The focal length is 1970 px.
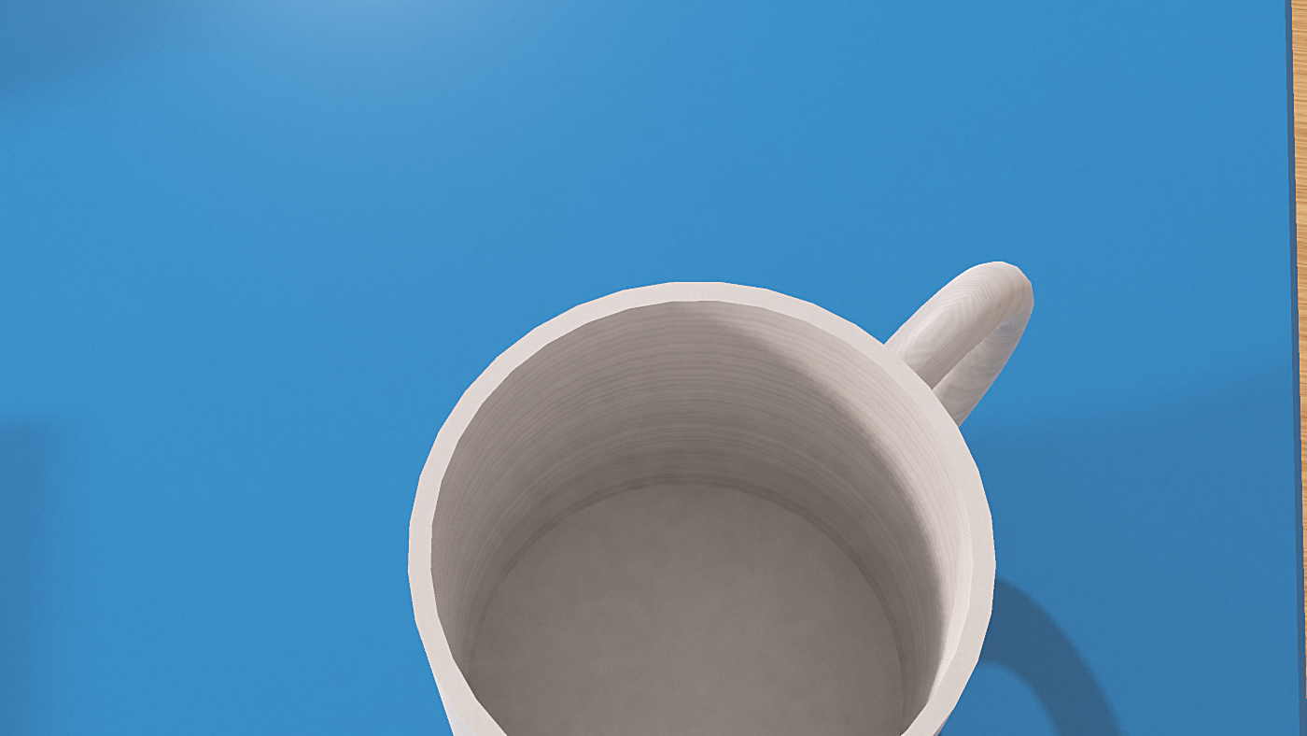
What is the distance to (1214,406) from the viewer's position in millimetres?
357

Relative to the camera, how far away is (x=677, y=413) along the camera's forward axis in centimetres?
31.5

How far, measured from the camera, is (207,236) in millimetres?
368

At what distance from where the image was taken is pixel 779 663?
332mm

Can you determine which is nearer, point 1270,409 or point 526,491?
point 526,491

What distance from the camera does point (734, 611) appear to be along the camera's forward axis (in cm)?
33.5

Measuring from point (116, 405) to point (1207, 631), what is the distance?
0.645ft

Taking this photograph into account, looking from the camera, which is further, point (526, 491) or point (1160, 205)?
point (1160, 205)

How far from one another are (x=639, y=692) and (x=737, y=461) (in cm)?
4.2

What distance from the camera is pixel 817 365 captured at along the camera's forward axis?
0.29 metres

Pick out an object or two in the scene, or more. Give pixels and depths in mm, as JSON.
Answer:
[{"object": "mug", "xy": [715, 517], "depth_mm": 342}]

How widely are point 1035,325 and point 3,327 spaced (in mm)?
190

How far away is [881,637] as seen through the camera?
334mm

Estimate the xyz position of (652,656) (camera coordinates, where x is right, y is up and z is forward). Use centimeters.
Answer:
(0.0, -4.9, 33.2)

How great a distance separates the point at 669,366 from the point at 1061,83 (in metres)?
0.13

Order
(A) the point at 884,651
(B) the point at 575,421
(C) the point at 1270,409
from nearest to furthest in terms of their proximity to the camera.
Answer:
(B) the point at 575,421 < (A) the point at 884,651 < (C) the point at 1270,409

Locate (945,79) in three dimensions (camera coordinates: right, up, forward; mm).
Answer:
(57, 56, 384)

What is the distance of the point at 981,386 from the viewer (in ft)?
1.06
